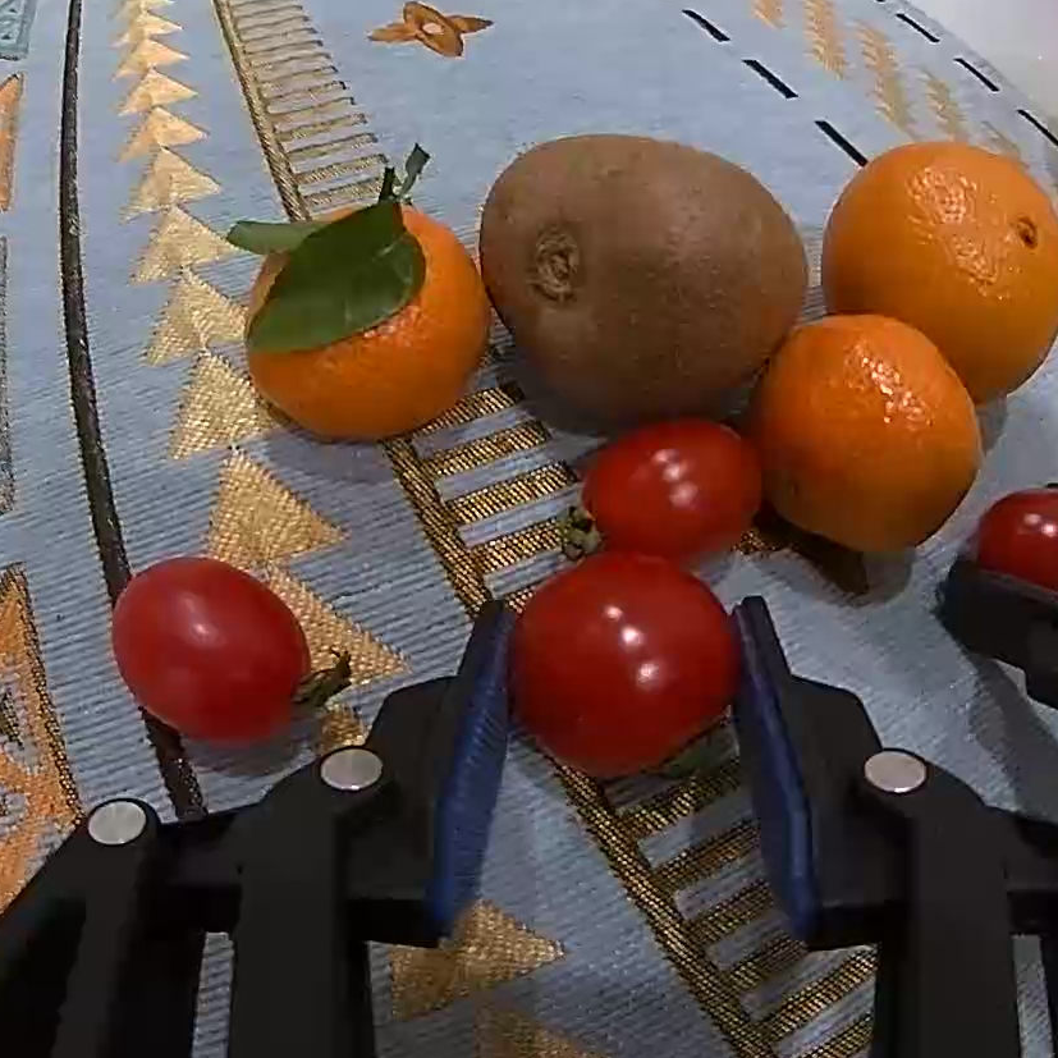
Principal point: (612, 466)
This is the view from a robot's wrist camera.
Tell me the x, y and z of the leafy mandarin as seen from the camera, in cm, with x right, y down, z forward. (-4.0, -1.9, 12.3)
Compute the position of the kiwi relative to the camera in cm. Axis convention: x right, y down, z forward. (0.5, -2.5, 12.4)
